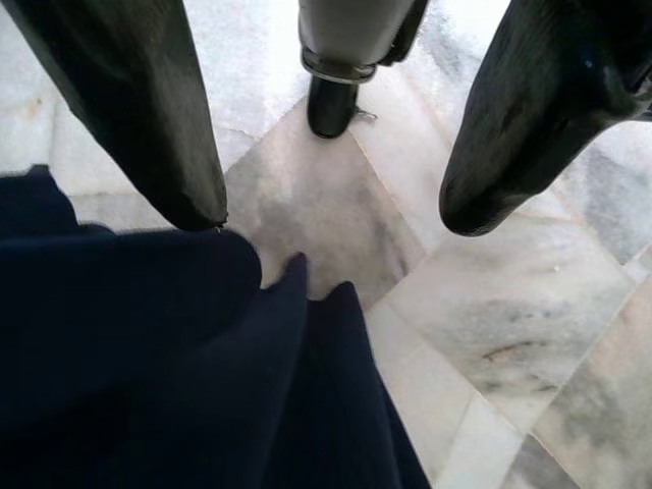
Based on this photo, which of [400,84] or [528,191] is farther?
[400,84]

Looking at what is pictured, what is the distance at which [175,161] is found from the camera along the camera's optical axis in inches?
2.82

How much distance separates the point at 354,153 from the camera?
0.612 metres

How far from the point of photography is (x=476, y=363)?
0.662 m

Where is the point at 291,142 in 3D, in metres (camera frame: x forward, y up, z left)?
(0.606, 0.155, 0.050)

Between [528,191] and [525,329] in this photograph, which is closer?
[528,191]

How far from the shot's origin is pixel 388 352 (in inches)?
25.54

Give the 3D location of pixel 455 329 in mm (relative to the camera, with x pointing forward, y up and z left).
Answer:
(652, -131, -207)

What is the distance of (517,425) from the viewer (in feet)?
2.229

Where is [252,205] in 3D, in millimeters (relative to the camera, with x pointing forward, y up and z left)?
(612, 62, 110)

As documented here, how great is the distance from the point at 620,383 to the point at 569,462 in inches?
6.25

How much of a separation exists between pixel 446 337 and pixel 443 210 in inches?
23.41

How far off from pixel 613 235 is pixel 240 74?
62.5 centimetres

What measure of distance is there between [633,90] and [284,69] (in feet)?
1.941

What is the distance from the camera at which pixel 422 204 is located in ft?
2.050

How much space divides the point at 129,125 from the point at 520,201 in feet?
0.230

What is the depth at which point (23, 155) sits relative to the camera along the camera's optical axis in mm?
592

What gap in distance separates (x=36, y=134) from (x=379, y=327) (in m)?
0.580

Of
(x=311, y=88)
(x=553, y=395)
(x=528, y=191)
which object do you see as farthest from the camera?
(x=553, y=395)

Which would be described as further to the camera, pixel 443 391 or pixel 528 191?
pixel 443 391

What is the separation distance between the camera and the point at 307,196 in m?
0.615

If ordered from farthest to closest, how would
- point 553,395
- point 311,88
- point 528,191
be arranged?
1. point 553,395
2. point 311,88
3. point 528,191

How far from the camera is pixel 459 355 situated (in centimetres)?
65.8
